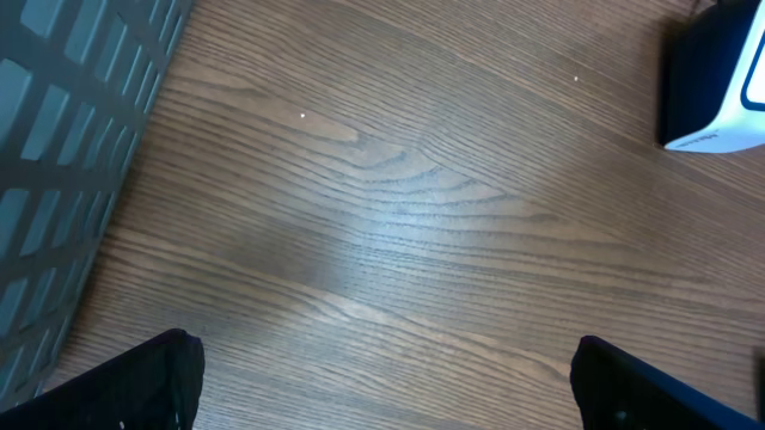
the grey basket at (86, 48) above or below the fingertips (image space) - above
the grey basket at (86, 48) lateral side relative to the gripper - left
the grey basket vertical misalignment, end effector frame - up: 7 cm
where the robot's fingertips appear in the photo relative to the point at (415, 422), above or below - above
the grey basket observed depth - 14 cm
